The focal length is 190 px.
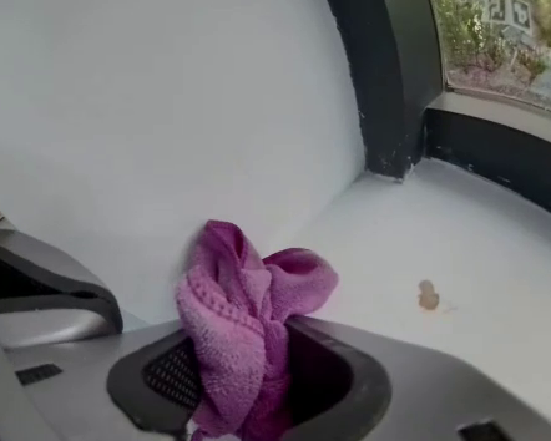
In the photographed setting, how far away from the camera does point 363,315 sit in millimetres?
108

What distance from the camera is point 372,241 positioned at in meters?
0.139

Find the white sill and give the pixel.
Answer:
(501, 307)

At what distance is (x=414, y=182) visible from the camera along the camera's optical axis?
0.153 metres

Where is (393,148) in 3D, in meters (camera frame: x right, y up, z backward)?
(0.106, 0.063, -0.151)

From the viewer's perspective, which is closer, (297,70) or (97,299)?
(97,299)

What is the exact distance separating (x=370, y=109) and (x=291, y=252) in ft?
0.453

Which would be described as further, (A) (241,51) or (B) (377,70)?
(B) (377,70)

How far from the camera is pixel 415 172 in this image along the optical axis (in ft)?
0.518

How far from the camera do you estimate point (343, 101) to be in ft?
0.462

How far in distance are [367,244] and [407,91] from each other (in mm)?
122

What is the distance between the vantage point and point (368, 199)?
165mm

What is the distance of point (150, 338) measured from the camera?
0.065 metres

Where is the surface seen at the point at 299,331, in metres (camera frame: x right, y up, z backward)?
(0.012, -0.053, -0.082)

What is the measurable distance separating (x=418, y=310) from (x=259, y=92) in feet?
0.536

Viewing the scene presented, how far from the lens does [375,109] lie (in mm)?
138

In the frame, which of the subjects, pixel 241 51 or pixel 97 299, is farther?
pixel 241 51

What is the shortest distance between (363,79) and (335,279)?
154 millimetres

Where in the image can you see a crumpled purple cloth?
(251,318)
